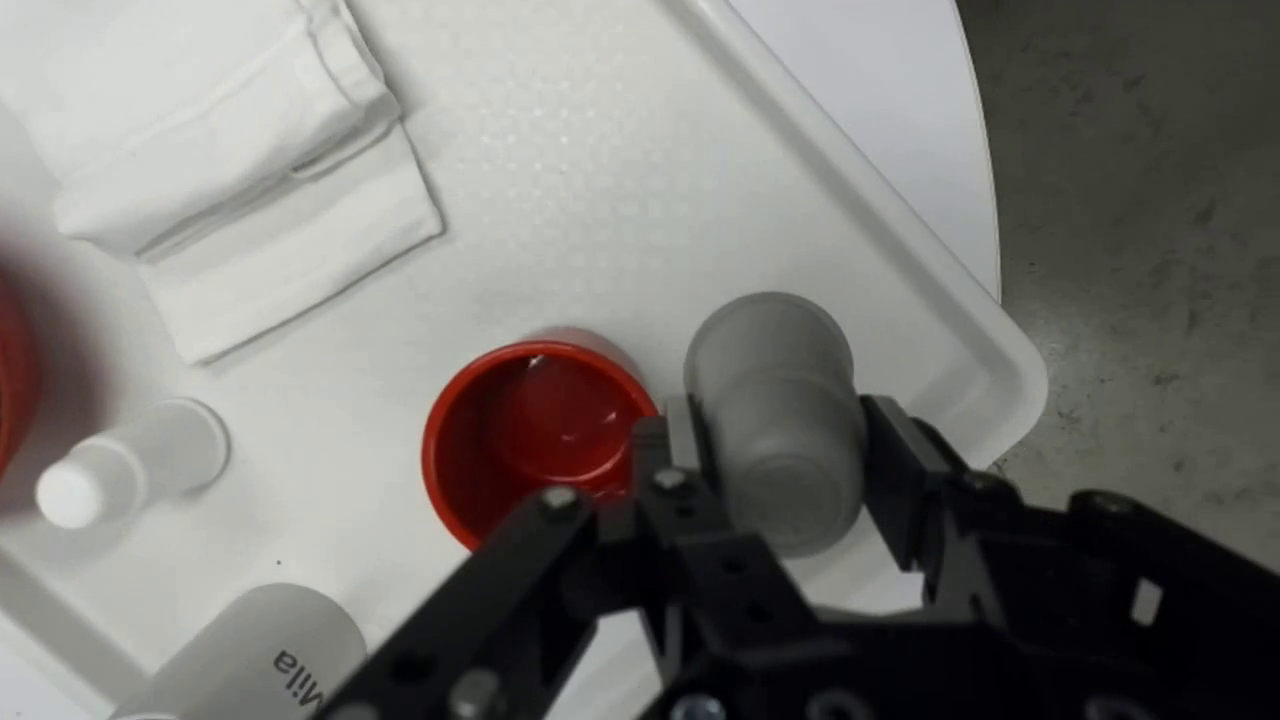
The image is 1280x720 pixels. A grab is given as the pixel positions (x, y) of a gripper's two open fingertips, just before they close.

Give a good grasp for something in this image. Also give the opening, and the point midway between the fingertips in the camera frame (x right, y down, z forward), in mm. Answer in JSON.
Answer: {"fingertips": [[464, 330], [514, 389]], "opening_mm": 31, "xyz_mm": [-59, -1, 291]}

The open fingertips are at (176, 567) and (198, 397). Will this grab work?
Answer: No

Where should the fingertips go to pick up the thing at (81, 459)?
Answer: [[118, 551], [143, 381]]

